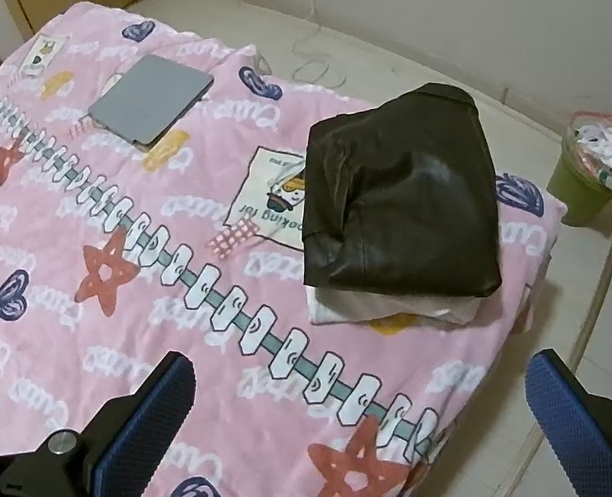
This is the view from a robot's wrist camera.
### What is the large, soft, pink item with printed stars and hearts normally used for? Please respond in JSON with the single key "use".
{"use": "covering a bed"}

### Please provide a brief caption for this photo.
Folded items on a pink patterned bed

### Tell me the distance between the camera and the green bin at <591, 178>.
about 94.7 cm

### What depth would a depth sensor at the camera report for the spot at <401, 192>?
about 58.9 cm

### what is distance of the grey laptop at <151, 98> to the camera
about 93.2 cm

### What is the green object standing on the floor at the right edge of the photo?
A waste bin

### What is the Euclidean distance between the pink patterned bed at <46, 277> and the spot at <401, 192>?
about 70.2 cm

